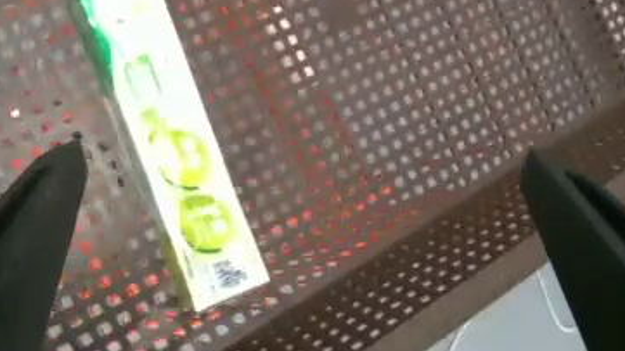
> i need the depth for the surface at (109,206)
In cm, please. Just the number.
30.9
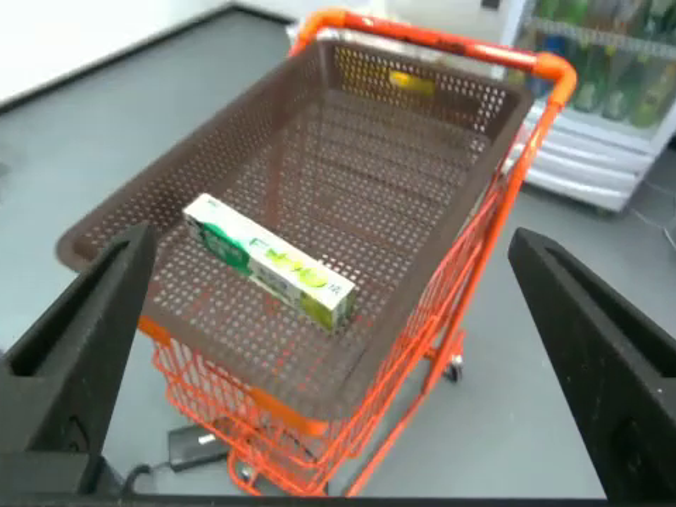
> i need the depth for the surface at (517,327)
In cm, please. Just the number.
149.4
